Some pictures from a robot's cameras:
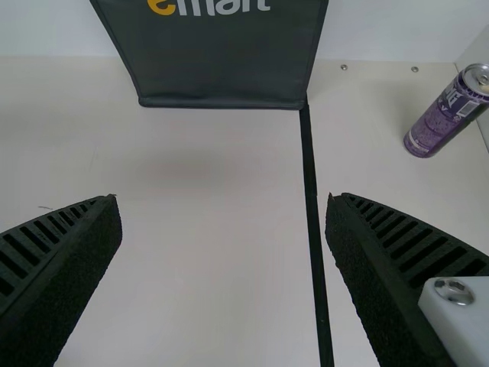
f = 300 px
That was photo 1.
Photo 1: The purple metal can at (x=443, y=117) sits sixteen inches from the camera.
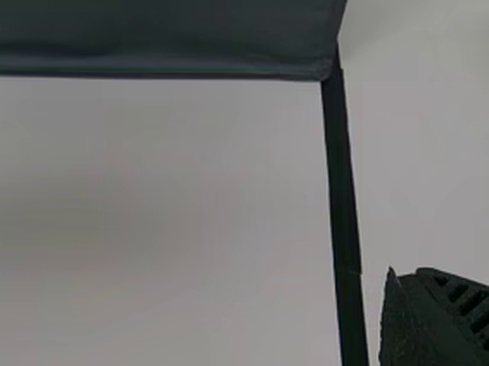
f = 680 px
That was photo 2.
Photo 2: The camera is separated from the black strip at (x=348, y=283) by eighteen inches.
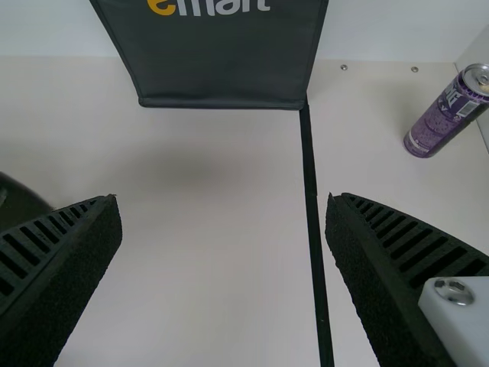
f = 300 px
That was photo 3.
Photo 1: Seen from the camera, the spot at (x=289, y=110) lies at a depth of twenty-one inches.
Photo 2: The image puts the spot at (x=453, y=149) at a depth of twenty-one inches.
